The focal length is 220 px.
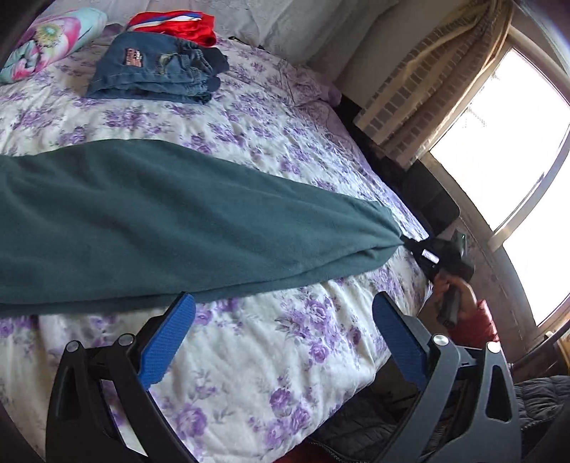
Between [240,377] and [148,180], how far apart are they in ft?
0.498

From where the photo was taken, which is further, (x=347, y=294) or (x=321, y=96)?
(x=321, y=96)

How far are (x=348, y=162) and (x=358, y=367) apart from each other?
21.36 inches

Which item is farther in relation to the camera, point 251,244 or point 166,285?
point 251,244

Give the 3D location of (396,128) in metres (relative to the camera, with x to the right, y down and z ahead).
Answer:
(0.417, -0.389, 0.660)

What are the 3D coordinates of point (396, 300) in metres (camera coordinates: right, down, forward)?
(0.159, 0.092, 0.269)

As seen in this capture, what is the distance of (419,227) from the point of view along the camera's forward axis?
0.595 m

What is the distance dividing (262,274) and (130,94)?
0.334m

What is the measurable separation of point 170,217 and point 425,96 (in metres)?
0.873

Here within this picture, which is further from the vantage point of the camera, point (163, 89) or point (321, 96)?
point (321, 96)

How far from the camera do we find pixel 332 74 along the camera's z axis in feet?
2.657

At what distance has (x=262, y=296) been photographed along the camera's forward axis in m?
0.159

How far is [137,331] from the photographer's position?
9.4 centimetres

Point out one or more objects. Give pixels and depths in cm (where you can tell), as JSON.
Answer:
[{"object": "bed", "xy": [292, 342], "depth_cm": 14.1}, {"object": "window", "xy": [506, 142]}]

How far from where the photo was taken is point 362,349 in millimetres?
182

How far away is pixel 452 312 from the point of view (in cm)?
27.8

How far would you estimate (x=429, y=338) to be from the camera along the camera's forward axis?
2.58 inches

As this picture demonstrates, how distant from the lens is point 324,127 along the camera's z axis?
693 millimetres
